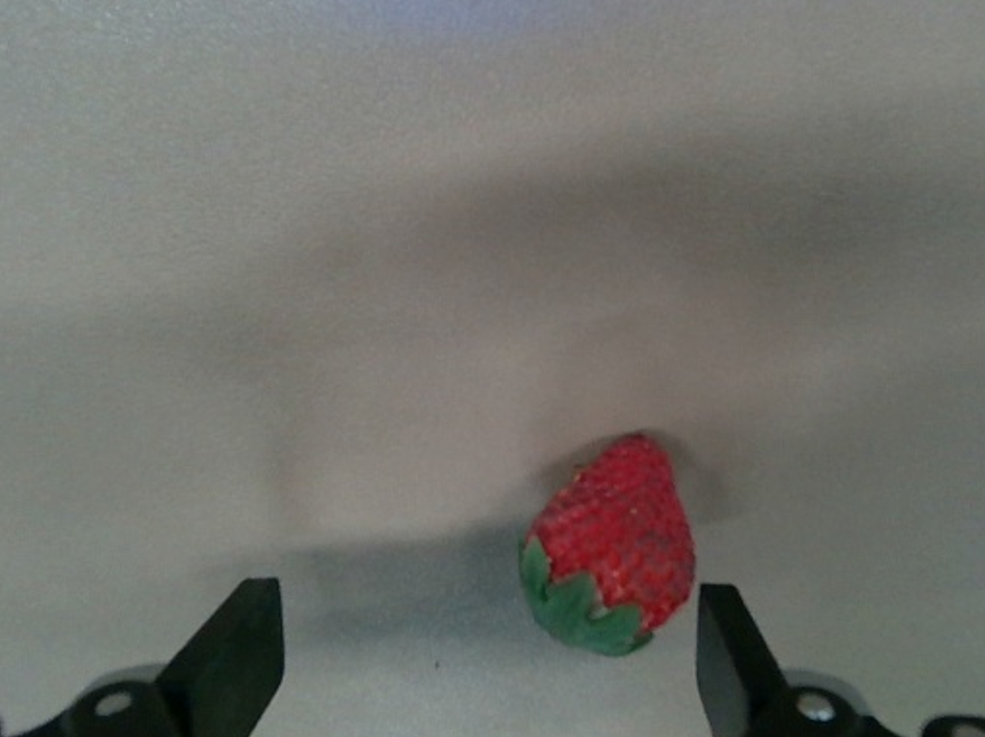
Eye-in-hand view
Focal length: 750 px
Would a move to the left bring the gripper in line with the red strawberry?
Nope
